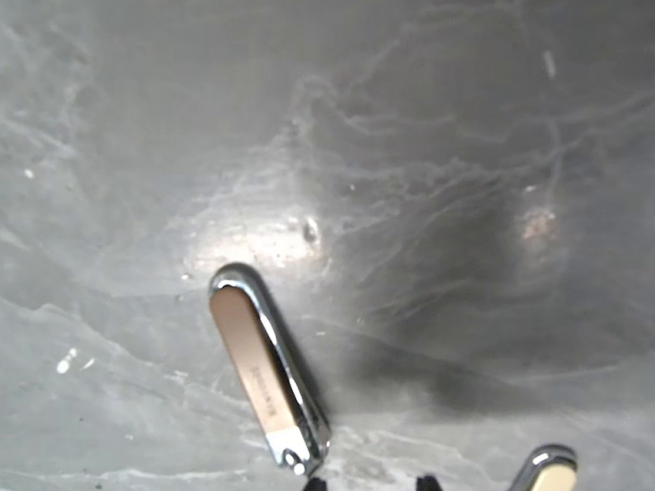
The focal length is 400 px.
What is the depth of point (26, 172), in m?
0.087
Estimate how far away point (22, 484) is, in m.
0.152
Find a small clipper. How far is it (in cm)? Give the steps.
Position in the image: (297, 431)
Opposite edges: (241, 381), (294, 358)
Apparent size = √((294 - 241)² + (381 - 358)²) = 58 px
Physical size ≈ 1.6 cm
Distance = focal length · physical size / apparent size = 400 · 1.6 / 58 = 11.0 cm
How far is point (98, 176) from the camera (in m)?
0.086
